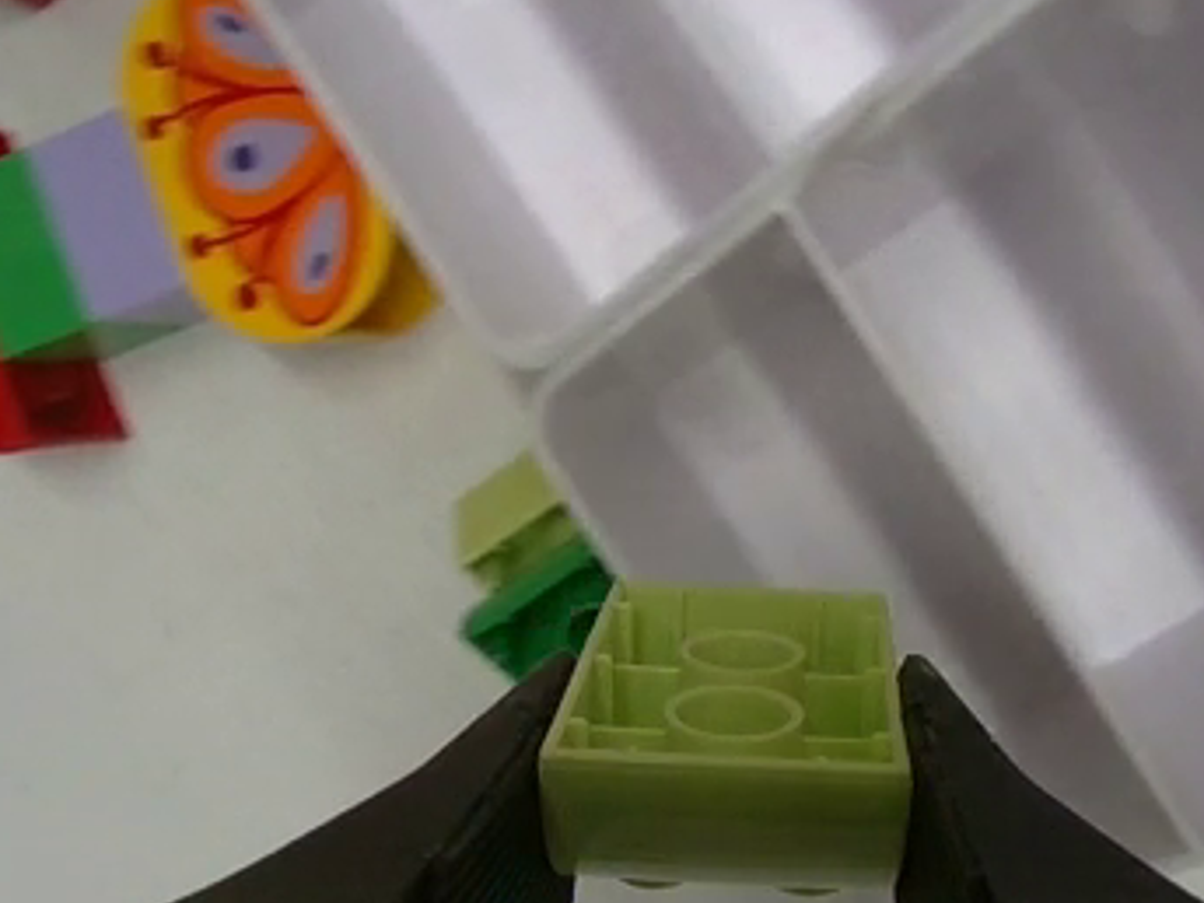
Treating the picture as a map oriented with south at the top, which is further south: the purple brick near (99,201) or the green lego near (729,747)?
the purple brick
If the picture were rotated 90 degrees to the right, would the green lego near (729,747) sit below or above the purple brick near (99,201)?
below
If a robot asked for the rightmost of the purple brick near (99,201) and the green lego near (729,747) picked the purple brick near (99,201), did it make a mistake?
yes
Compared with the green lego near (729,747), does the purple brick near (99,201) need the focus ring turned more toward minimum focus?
no
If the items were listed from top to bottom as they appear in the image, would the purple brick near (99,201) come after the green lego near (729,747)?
no
